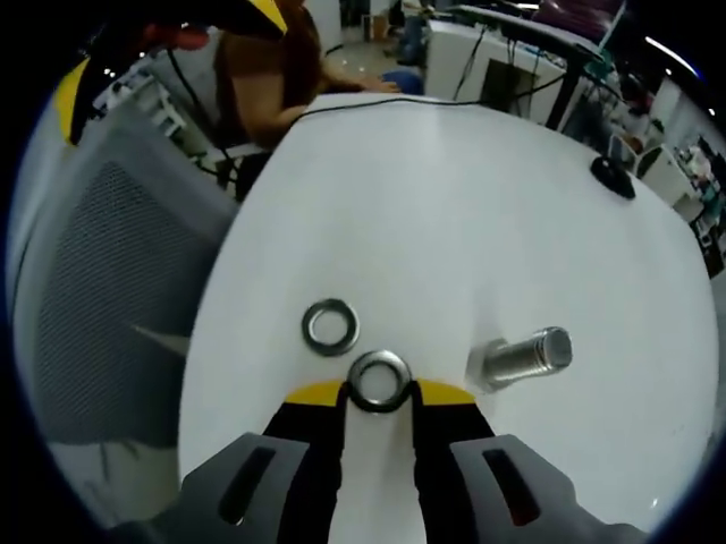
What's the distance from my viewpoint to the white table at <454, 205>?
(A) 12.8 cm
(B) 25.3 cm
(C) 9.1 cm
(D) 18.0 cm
(D)
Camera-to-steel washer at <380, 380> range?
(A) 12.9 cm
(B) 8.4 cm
(A)
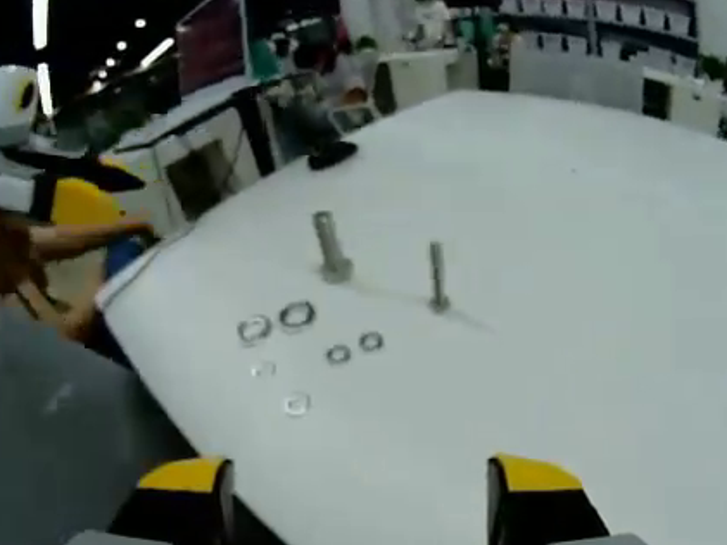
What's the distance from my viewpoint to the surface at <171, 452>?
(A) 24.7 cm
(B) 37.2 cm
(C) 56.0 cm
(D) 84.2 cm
(A)
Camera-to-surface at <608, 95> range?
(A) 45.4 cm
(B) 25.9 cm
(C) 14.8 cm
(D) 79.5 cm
(D)
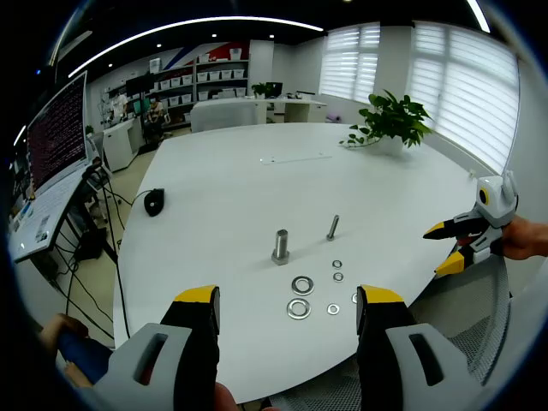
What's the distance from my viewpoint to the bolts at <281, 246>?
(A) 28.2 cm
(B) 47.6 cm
(A)
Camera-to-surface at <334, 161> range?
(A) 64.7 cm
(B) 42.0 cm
(A)
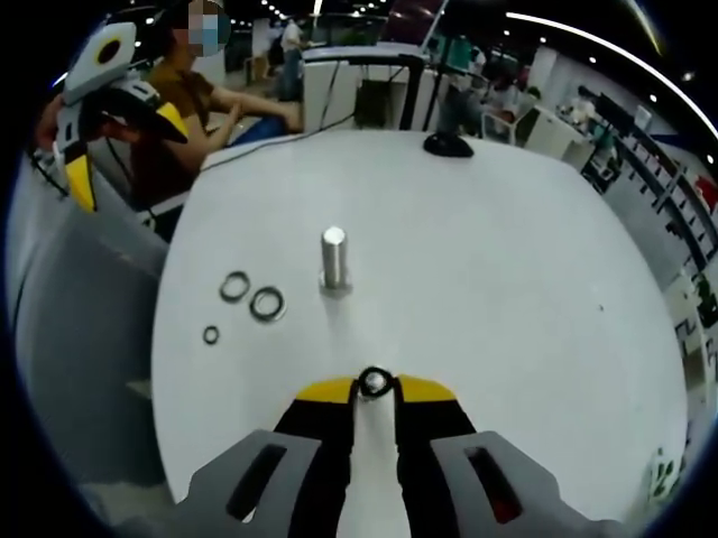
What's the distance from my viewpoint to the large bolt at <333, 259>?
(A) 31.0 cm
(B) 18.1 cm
(B)
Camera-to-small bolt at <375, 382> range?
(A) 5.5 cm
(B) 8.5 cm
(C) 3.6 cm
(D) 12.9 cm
(D)
